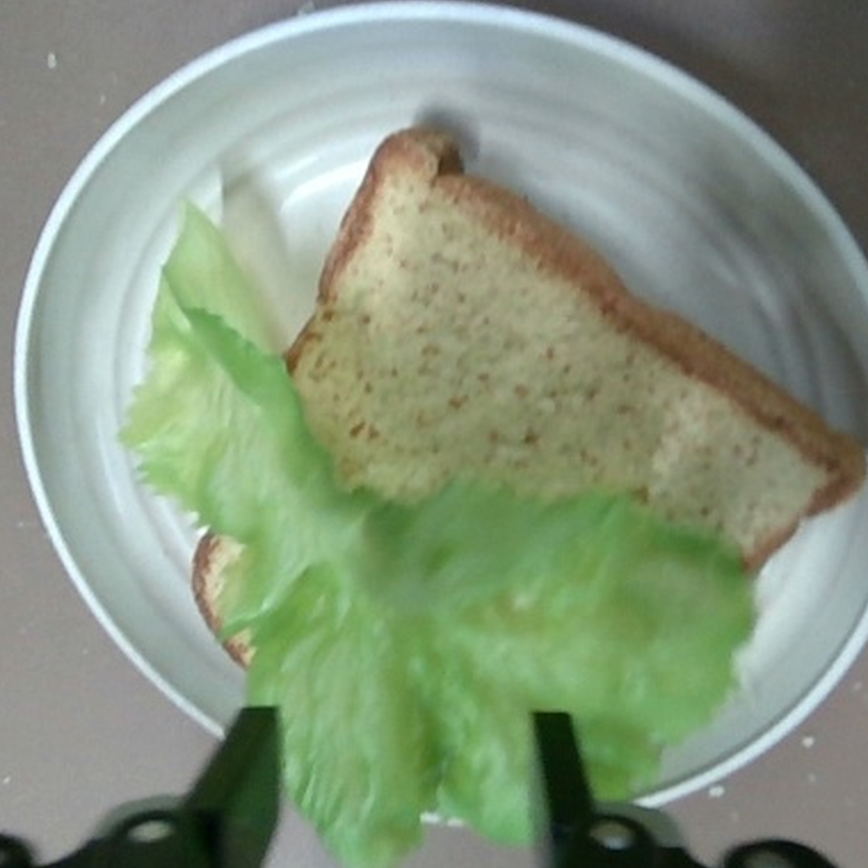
**From the camera, how far is the bread slice at pixel (473, 343) in millimeters?**
roughly 183mm

**what correction lines the end effector up with the bread slice at pixel (473, 343)? horizontal and vertical
(in millimeters)**
right by 12mm, then up by 76mm

